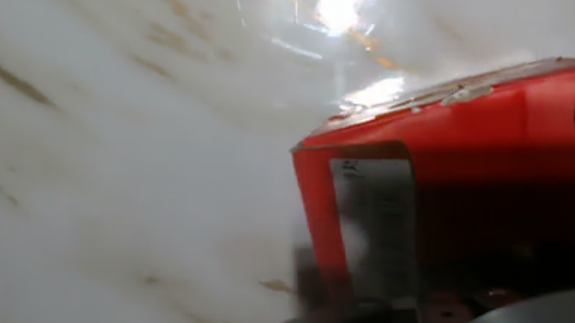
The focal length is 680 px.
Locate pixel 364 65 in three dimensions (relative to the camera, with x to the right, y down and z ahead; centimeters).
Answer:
(4.4, -5.5, 38.4)

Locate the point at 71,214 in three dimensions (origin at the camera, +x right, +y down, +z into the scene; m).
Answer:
(-0.126, 0.030, 0.410)

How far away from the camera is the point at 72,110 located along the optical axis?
401 millimetres

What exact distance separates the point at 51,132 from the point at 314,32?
16.3 centimetres

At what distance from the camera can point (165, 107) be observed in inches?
15.61

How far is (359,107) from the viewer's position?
1.269ft

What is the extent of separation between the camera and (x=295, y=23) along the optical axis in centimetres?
38.4

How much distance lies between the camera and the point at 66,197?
0.409 m

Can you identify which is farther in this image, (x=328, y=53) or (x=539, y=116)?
(x=328, y=53)

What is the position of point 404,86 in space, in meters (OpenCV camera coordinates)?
(0.067, -0.043, 0.384)

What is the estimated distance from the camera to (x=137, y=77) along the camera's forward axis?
0.395 metres

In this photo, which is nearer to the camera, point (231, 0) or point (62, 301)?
point (231, 0)

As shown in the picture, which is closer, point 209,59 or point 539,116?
point 539,116

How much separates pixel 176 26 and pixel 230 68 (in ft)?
0.127

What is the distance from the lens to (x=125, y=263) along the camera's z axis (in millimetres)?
411

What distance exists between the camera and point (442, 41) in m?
0.379

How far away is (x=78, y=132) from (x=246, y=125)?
9.8 cm

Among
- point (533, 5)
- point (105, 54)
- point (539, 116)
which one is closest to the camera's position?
point (539, 116)

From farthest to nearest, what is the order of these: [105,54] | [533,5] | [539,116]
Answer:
[105,54] > [533,5] > [539,116]

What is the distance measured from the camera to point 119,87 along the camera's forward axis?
397 mm

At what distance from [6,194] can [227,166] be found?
0.130 m

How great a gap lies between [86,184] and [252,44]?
0.417 feet

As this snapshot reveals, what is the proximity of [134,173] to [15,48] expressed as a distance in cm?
9.8
